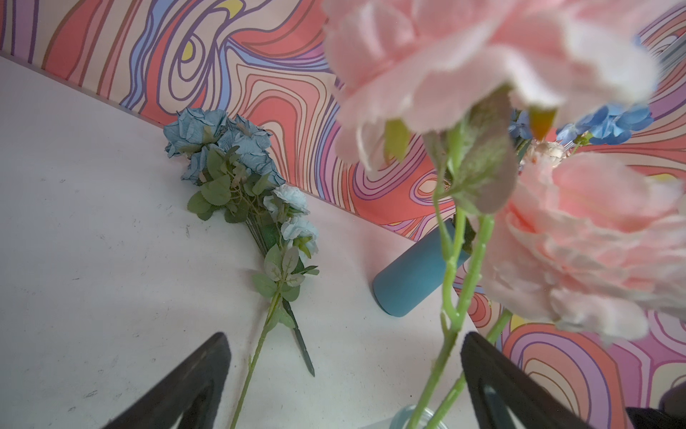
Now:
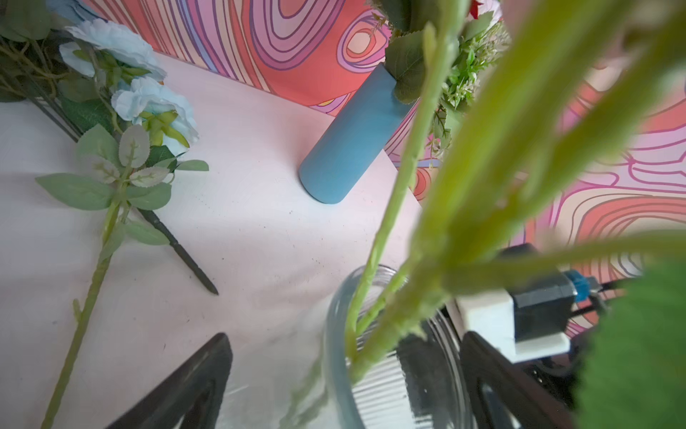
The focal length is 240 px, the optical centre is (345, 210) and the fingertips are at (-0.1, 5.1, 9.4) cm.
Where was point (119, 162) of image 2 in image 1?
[281, 268]
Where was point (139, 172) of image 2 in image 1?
[290, 276]
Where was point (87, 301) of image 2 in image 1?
[254, 357]
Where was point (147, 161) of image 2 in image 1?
[295, 269]
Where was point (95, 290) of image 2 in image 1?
[258, 351]
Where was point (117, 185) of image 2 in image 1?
[279, 283]
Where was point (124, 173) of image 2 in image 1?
[283, 276]
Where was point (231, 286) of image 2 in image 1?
[322, 371]
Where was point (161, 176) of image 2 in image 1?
[300, 280]
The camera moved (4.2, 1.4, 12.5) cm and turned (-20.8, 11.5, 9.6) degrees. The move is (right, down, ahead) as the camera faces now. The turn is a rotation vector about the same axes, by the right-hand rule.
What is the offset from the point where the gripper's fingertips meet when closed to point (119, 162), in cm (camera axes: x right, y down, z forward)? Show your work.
In image 1: (281, 268)
Lens distortion: small
Corrected for the turn = (281, 268) rotated by (20.8, -11.5, -9.6) degrees = (232, 195)
Shift in x = 232 - 119 = 113 px
Pixels from centre = 232 - 345 = -113 px
Depth = (focal length · move right - pixels from centre · move ahead) / shift = (240 · 4.2 - (-113) · 12.5) / 113 = (1008 - (-1412.5)) / 113 = 2420.5 / 113 = 21.4 cm
Right of the camera ≈ -20.3 cm
Down from the camera ≈ -4.0 cm
Offset = (right, down, depth) - fingertips = (-20.3, -4.0, 21.4) - (-0.1, 5.1, 9.4) = (-20.2, -9.1, 12.0) cm
If I closed now, would that point be between the fingertips? no
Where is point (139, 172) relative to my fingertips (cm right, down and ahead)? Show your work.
In image 1: (290, 276)
Lens distortion: small
Corrected for the turn = (290, 276) rotated by (20.8, -11.5, -9.6) degrees = (244, 201)
Shift in x = 244 - 139 = 105 px
Pixels from centre = 244 - 345 = -101 px
Depth = (focal length · move right - pixels from centre · move ahead) / shift = (240 · 4.2 - (-101) · 12.5) / 105 = (1008 - (-1262.5)) / 105 = 2270.5 / 105 = 21.6 cm
Right of the camera ≈ -18.7 cm
Down from the camera ≈ -3.2 cm
Offset = (right, down, depth) - fingertips = (-18.7, -3.2, 21.6) - (-0.1, 5.1, 9.4) = (-18.6, -8.3, 12.2) cm
If I closed now, would that point be between the fingertips? no
